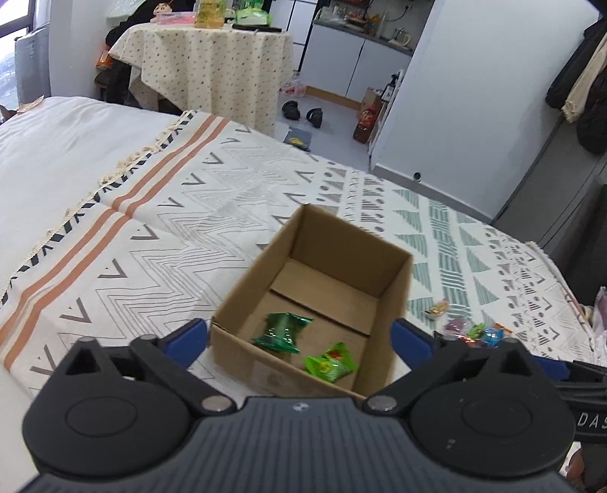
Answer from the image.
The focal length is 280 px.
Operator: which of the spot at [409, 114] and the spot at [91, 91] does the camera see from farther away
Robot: The spot at [409, 114], I'd say.
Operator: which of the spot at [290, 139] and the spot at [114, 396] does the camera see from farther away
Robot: The spot at [290, 139], I'd say.
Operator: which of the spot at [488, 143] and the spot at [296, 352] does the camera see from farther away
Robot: The spot at [488, 143], I'd say.
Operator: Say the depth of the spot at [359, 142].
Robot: About 6.2 feet.
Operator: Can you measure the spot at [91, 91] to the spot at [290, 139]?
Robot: roughly 4.0 feet
